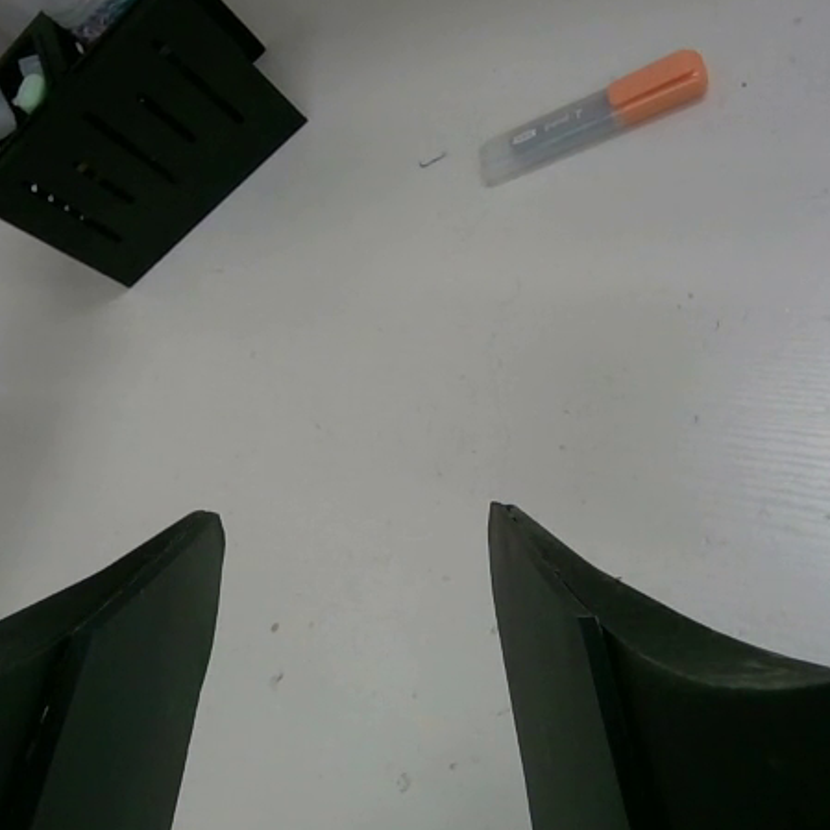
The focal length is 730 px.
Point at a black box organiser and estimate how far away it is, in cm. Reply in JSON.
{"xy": [152, 122], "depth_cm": 46.2}
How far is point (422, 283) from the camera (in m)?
0.414
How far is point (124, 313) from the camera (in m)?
0.557
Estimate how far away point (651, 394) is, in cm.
32.9
